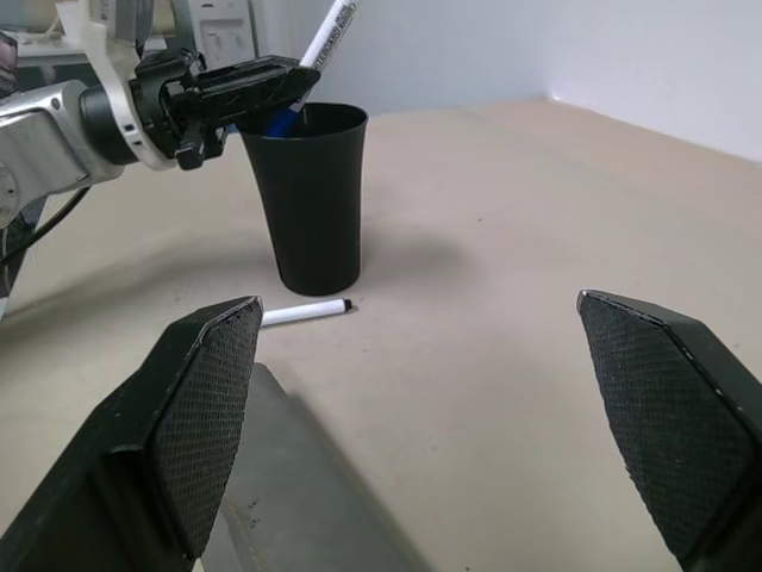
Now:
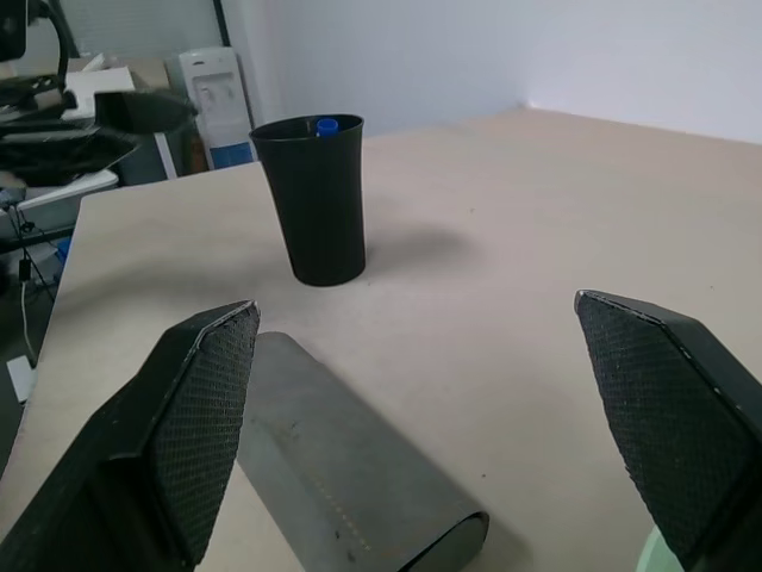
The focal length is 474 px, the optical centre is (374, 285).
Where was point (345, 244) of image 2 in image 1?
[339, 255]
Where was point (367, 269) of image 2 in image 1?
[361, 278]
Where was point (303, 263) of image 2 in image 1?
[291, 271]
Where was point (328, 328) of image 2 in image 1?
[311, 349]
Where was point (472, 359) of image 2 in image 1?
[464, 408]
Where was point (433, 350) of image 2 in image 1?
[423, 392]
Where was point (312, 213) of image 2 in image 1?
[305, 221]
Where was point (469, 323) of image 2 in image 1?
[465, 361]
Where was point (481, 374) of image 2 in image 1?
[473, 430]
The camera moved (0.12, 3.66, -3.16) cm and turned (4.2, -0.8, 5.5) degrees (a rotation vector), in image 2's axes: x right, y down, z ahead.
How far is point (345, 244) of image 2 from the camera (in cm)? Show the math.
Match in image 1: (339, 255)
Lens distortion: small
With the camera's turn undone = (339, 255) rotated by (-4.2, 0.8, -5.5) degrees = (345, 293)
Parallax in y = 293 - 244 = 49 px
Pixels from centre = 293 - 285 = 8 px
Depth = (focal length * move down - pixels from centre * move ahead) / parallax = (474 * 3.66 - 8 * (-3.16)) / 49 = (1734.84 - (-25.28)) / 49 = 1760.12 / 49 = 35.9 cm
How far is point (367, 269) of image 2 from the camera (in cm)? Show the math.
Match in image 1: (361, 278)
Lens distortion: small
With the camera's turn undone = (361, 278) rotated by (-4.2, 0.8, -5.5) degrees = (369, 314)
Parallax in y = 314 - 269 = 45 px
Pixels from centre = 314 - 285 = 29 px
Depth = (focal length * move down - pixels from centre * move ahead) / parallax = (474 * 3.66 - 29 * (-3.16)) / 45 = (1734.84 - (-91.64)) / 45 = 1826.48 / 45 = 40.6 cm
